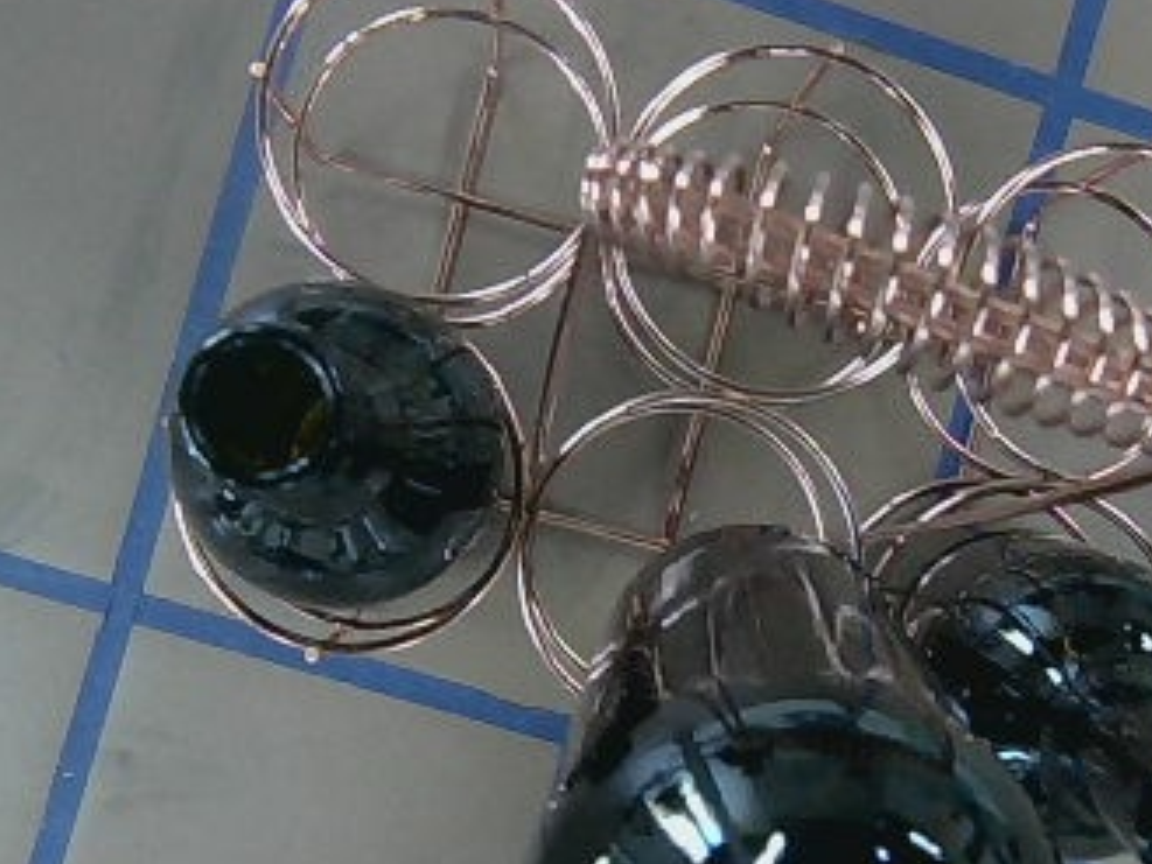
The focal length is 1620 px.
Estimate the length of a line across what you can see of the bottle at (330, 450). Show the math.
Physical size ≈ 7.0 cm
Endpoints: (216, 565), (448, 333)
Size in pixels = √((448 − 216)² + (565 − 333)²) = 328 px
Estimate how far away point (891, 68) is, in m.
0.509
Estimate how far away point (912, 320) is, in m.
0.189
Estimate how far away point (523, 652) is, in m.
0.509
